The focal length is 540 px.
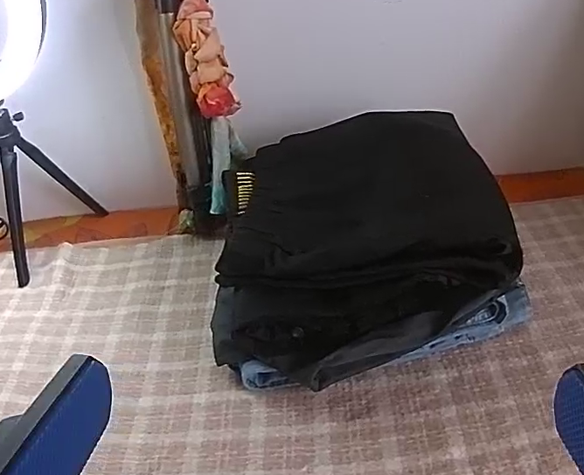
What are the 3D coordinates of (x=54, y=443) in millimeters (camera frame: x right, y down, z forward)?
(-42, 37, 84)

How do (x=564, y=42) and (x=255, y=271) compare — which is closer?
(x=255, y=271)

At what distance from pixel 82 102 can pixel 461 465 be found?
1.939 feet

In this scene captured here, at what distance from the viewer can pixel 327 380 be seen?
423 mm

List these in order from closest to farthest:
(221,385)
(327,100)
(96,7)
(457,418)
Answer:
1. (457,418)
2. (221,385)
3. (96,7)
4. (327,100)

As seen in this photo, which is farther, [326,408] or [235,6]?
[235,6]

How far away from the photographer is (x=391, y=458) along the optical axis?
38.0cm

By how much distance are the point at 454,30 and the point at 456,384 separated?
1.393 feet

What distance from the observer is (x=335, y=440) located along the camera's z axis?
1.316 ft

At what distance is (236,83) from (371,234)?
32.3cm

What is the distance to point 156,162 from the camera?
0.69 m

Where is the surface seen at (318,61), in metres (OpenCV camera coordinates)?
(0.031, -0.213, 0.630)

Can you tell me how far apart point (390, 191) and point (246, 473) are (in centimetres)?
26.7

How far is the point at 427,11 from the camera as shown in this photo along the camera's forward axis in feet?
1.95

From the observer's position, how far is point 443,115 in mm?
576

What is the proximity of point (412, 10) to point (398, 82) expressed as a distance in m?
0.09

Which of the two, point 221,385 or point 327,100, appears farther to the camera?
point 327,100

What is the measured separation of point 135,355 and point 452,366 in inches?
11.53

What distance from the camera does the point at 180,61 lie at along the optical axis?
531 millimetres

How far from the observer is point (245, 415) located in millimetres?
429

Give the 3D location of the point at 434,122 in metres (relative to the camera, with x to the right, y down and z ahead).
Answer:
(0.151, -0.121, 0.549)

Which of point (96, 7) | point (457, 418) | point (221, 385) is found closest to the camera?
point (457, 418)

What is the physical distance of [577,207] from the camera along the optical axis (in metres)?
0.62
